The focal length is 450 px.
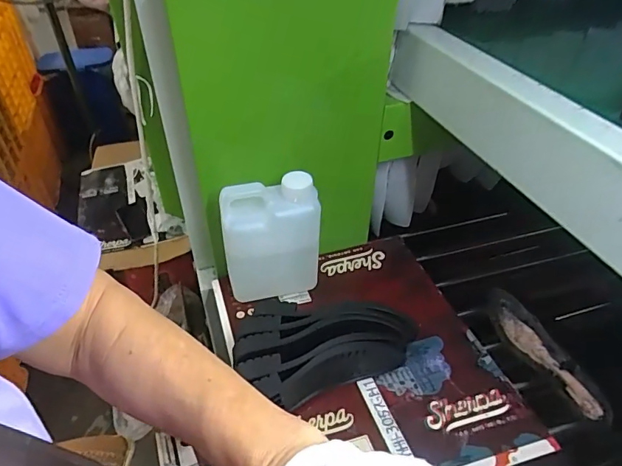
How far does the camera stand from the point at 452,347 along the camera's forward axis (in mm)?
639

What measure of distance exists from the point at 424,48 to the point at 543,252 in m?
0.420

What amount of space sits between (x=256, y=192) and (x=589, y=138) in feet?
1.145

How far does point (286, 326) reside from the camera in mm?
569

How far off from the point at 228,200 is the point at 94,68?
235.3 centimetres

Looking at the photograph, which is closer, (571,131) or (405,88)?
(571,131)

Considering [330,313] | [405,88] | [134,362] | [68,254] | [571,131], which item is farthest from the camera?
[405,88]

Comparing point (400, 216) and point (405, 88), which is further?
point (400, 216)

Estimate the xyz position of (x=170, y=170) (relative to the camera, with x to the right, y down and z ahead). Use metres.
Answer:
(-0.220, -0.097, 0.689)

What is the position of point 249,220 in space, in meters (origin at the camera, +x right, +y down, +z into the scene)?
(-0.081, -0.017, 0.582)

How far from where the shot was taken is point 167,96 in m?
0.575

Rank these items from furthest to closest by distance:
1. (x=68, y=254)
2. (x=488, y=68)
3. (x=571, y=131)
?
(x=488, y=68), (x=571, y=131), (x=68, y=254)

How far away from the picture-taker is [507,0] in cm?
63.0

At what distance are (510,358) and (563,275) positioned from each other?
7.71 inches

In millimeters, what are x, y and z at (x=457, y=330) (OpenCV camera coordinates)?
(205, 138, 657)

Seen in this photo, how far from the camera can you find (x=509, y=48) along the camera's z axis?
725mm

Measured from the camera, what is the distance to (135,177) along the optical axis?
63.92 inches

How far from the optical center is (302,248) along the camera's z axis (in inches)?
23.72

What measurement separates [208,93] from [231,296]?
32.5cm

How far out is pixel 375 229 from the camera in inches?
32.39

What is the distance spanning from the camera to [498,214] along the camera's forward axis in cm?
90.3

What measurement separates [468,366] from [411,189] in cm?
30.8

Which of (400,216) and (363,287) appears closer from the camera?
(363,287)
